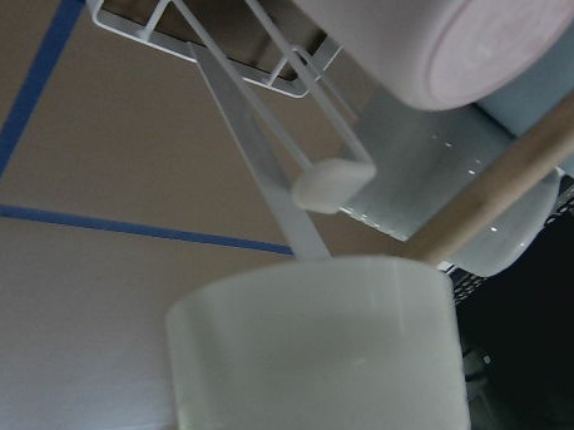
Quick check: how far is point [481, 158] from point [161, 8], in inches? 6.1 inches
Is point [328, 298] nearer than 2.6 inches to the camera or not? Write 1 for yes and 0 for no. 0
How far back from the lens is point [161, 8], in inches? 10.4 inches
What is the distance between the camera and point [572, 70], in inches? 7.8 inches
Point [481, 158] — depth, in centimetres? 22.8 centimetres
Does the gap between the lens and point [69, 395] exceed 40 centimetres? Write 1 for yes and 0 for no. 1
